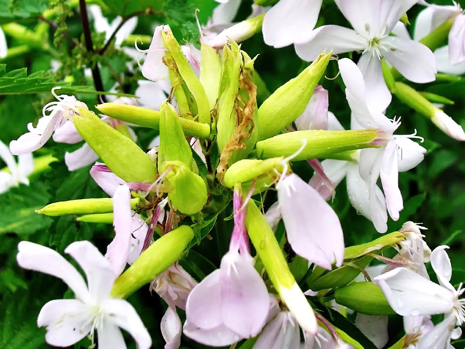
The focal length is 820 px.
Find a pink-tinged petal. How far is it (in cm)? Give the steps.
Pixel: (308, 224)
Edges: (286, 177), (338, 265)
Size in pixels = sqrt((338 - 286)^2 + (265 - 177)^2) = 102 px
Actual size ≈ 1.5 cm
Depth = focal length * actual size / size in pixels = 820 * 1.5 / 102 = 12.1 cm
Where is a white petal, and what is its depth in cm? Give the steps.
Pixel: (413, 293)
Edges: (372, 279), (452, 307)
Size in pixels = sqrt((452 - 372)^2 + (307 - 279)^2) = 85 px
Actual size ≈ 1.4 cm
Depth = focal length * actual size / size in pixels = 820 * 1.4 / 85 = 13.5 cm
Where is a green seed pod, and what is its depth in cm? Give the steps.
Pixel: (290, 99)
Edges: (258, 139), (330, 53)
Size in pixels = sqrt((330 - 258)^2 + (139 - 53)^2) = 112 px
Actual size ≈ 1.9 cm
Depth = focal length * actual size / size in pixels = 820 * 1.9 / 112 = 13.9 cm
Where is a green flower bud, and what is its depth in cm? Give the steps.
Pixel: (317, 143)
Edges: (255, 149), (381, 139)
Size in pixels = sqrt((381 - 255)^2 + (149 - 139)^2) = 126 px
Actual size ≈ 2.1 cm
Depth = focal length * actual size / size in pixels = 820 * 2.1 / 126 = 13.7 cm
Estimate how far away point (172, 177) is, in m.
0.127
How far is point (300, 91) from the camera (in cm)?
14.1
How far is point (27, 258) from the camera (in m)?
0.120
